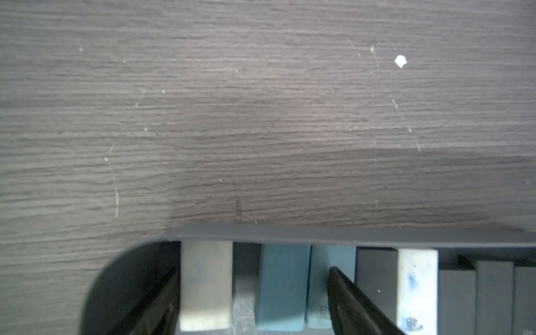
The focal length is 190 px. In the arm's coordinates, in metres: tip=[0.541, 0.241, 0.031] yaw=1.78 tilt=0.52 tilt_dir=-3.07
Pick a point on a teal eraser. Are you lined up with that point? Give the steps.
Teal eraser: pixel (282, 287)
Where the gripper would land: (260, 275)
Error right in the image ≈ 0.011 m
Error up in the image ≈ -0.003 m
Image right, in the arm's axes = (cos(yaw), sin(yaw)) = (cos(1.78), sin(1.78)) = (-0.208, 0.978)
Image up, in the arm's axes = (-sin(yaw), cos(yaw)) = (-0.978, -0.208)
Move = error right * image right + error up * image up = 0.011 * (-0.208, 0.978) + (-0.003) * (-0.978, -0.208) = (0.001, 0.011) m
New position = tip + move = (0.541, 0.241) + (0.001, 0.011) = (0.542, 0.252) m
Length of the move = sqrt(0.001^2 + 0.011^2) = 0.011 m
Lined up (within 0.02 m)? 0.011 < 0.02, so yes
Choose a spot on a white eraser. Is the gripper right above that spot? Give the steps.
White eraser: pixel (205, 284)
Where the gripper would land: (260, 275)
Error right in the image ≈ -0.025 m
Error up in the image ≈ 0.000 m
Image right, in the arm's axes = (cos(yaw), sin(yaw)) = (cos(1.78), sin(1.78)) = (-0.208, 0.978)
Image up, in the arm's axes = (-sin(yaw), cos(yaw)) = (-0.978, -0.208)
Move = error right * image right + error up * image up = -0.025 * (-0.208, 0.978) + 0.000 * (-0.978, -0.208) = (0.005, -0.024) m
New position = tip + move = (0.541, 0.241) + (0.005, -0.024) = (0.546, 0.217) m
Length of the move = sqrt(0.005^2 + (-0.024)^2) = 0.025 m
Lined up (within 0.02 m)? 0.025 >= 0.02, so no
